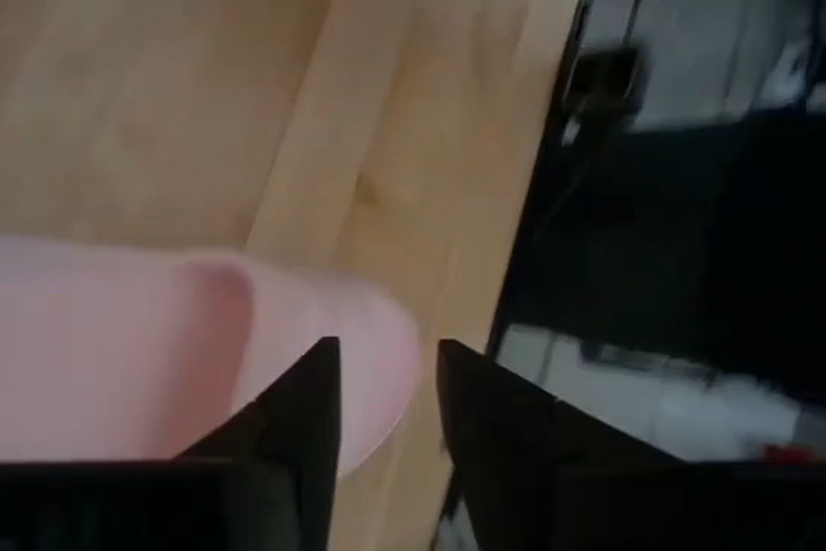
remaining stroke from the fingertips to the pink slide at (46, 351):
0.8 in
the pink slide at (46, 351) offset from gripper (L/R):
left: 3.5 in
